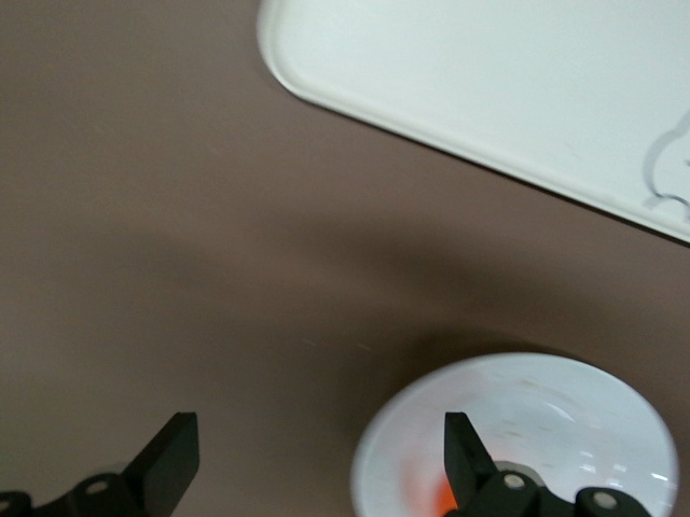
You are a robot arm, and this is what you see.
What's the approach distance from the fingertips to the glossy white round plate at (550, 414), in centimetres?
Approximately 13.1cm
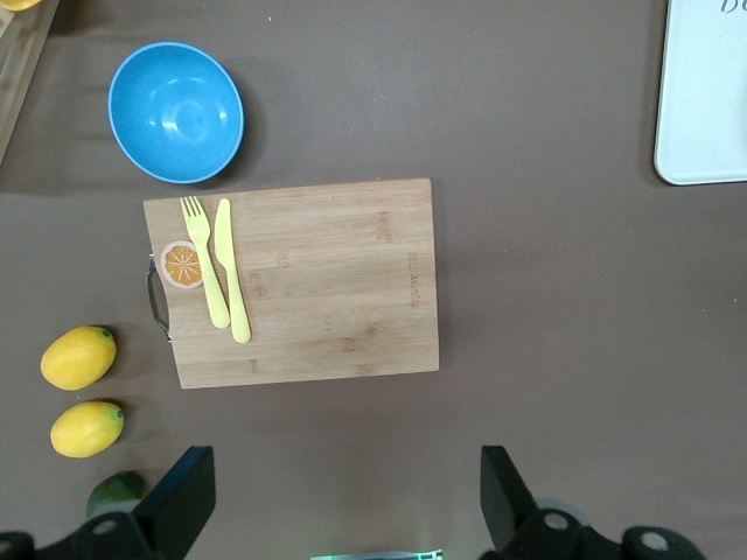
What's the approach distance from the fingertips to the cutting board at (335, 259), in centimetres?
Approximately 37.6cm
